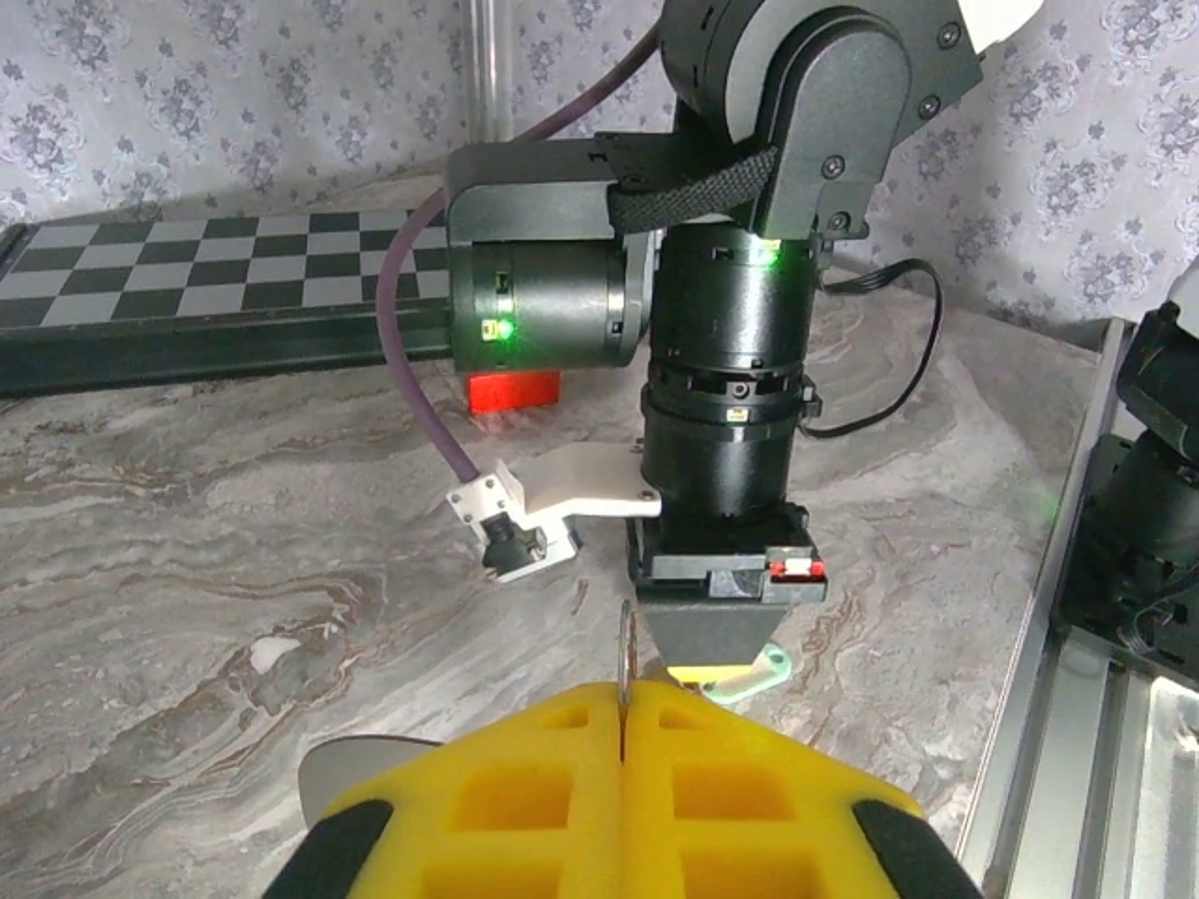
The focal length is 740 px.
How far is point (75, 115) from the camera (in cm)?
57.2
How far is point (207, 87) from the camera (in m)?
0.646
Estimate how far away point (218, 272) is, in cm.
52.8
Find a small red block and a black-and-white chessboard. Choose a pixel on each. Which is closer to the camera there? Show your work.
Small red block: pixel (512, 390), depth ≈ 48.3 cm
Black-and-white chessboard: pixel (186, 253), depth ≈ 54.8 cm
Compare the depths: 48.3 < 54.8
Closer to the camera: small red block
